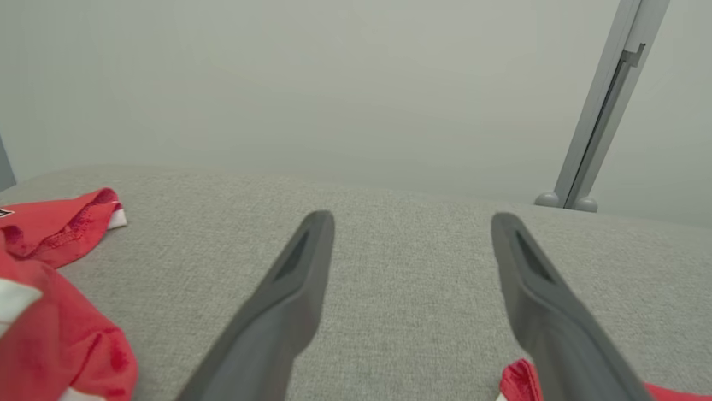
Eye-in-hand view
Checking: how far is the spot at (384, 286) from my camera right now?
10.8 in.
Let me know the depth of the spot at (613, 4).
20.7 in.
Judging from the image, how far is the spot at (620, 153) from the spot at (590, 89)?
5.1 in.
depth check: the spot at (653, 81) vs the spot at (62, 324), which is farther
The spot at (653, 81).
Give the depth of the spot at (620, 153) relative to the camera.
24.8 in.
How far does the camera sit from the spot at (51, 1)?
25.7 in.
Depth estimate for the spot at (590, 89), please.
23.2 in.
